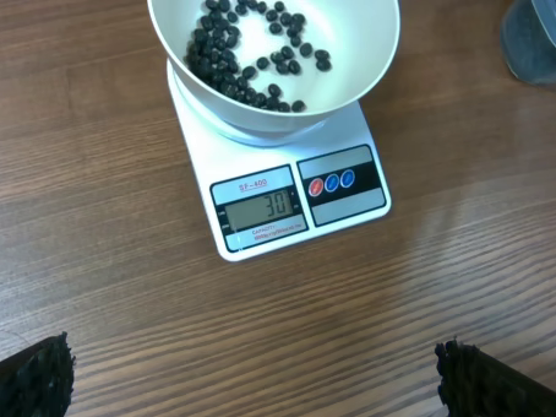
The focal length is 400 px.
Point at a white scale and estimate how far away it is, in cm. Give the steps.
Position in the image: (290, 191)
Endpoints: (193, 165), (362, 114)
Size in the image = √((362 - 193)² + (165 - 114)²) = 177 px
Real size ≈ 15.0 cm
Distance = focal length · real size / size in the image = 400 · 15.0 / 177 = 33.9 cm
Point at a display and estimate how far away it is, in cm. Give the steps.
Position in the image: (262, 209)
Endpoints: (228, 219), (290, 201)
Size in the image = √((290 - 228)² + (219 - 201)²) = 65 px
Real size ≈ 5.2 cm
Distance = focal length · real size / size in the image = 400 · 5.2 / 65 = 32.0 cm
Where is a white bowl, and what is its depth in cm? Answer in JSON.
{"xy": [353, 28], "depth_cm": 30.7}
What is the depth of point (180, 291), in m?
0.308
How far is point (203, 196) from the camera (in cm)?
30.4
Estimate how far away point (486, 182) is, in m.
0.378
